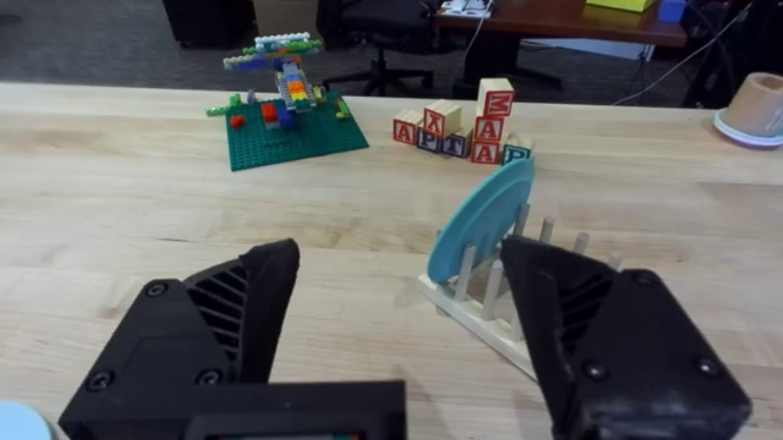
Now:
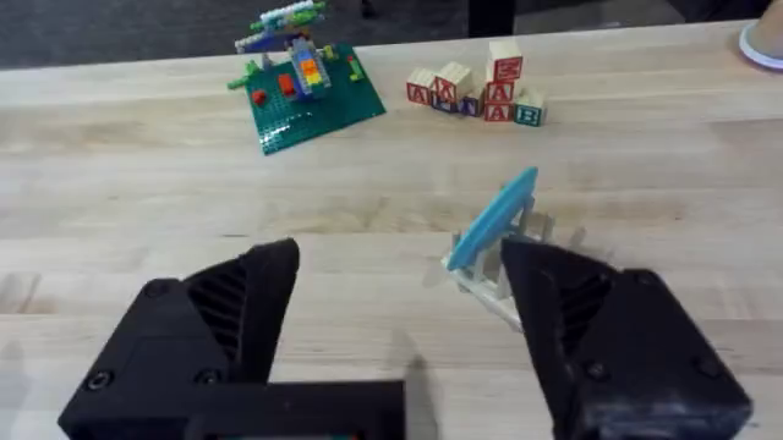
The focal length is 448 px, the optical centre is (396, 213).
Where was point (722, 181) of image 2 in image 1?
[720, 231]
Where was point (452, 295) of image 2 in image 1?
[429, 317]
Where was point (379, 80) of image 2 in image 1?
[365, 121]
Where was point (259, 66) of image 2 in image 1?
[244, 100]
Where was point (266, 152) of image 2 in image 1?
[234, 168]
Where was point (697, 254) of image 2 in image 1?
[708, 296]
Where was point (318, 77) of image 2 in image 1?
[304, 95]
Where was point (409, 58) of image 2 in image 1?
[396, 108]
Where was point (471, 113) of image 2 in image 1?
[457, 153]
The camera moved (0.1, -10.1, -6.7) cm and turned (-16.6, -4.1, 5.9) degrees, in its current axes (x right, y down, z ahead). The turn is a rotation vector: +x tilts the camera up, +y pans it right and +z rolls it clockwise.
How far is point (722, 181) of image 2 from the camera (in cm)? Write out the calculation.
Same point in image 1: (720, 231)
Lens distortion: small
Corrected for the turn = (720, 231) rotated by (16.6, 4.1, -5.9) degrees = (781, 57)
Disparity in y = 57 − 181 = -124 px
Pixels from centre = 57 − 213 = -156 px
Depth = (focal length × move down − pixels from centre × move ahead) / disparity = (448 × (-10.1) − (-156) × (-6.7)) / (-124) = (-4524.8 − 1045.2) / (-124) = -5570 / (-124) = 44.9 cm
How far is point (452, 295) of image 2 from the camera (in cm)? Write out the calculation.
Same point in image 1: (429, 317)
Lens distortion: small
Corrected for the turn = (429, 317) rotated by (16.6, 4.1, -5.9) degrees = (464, 180)
Disparity in y = 180 − 295 = -115 px
Pixels from centre = 180 − 213 = -33 px
Depth = (focal length × move down − pixels from centre × move ahead) / disparity = (448 × (-10.1) − (-33) × (-6.7)) / (-115) = (-4524.8 − 221.1) / (-115) = -4745.9 / (-115) = 41.3 cm
